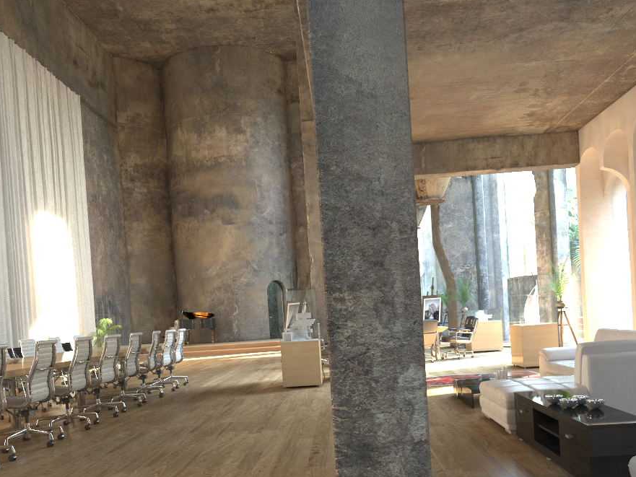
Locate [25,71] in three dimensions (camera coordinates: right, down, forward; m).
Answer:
(-7.81, -4.41, 17.77)

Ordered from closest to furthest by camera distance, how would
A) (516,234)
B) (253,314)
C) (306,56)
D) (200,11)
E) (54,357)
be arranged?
1. (54,357)
2. (306,56)
3. (200,11)
4. (253,314)
5. (516,234)

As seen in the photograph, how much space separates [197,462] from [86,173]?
18.6 meters

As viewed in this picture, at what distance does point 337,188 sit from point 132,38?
23.4 m

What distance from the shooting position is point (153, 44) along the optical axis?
81.6 feet

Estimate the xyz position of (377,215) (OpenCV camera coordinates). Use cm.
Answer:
(27, -10, 299)

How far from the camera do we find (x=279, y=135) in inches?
1024

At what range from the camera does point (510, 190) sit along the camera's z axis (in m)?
41.2

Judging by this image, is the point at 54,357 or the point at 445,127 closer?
the point at 54,357

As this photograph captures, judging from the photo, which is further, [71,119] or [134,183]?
[134,183]

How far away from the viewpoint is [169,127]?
26176 millimetres

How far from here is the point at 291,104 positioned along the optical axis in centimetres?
2695

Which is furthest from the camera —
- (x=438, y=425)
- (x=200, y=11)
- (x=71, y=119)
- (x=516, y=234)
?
(x=516, y=234)

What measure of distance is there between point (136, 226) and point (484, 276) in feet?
47.1

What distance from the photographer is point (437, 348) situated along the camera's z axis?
1317 cm

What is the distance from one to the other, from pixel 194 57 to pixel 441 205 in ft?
42.2

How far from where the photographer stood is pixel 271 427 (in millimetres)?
6154

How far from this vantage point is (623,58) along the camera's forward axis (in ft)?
25.6

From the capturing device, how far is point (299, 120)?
26854 millimetres

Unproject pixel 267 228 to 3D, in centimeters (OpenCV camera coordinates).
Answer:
(-196, -37, 2492)

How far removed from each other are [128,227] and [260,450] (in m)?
21.1

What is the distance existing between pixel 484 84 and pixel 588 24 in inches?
65.3

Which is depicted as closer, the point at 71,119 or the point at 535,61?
the point at 535,61
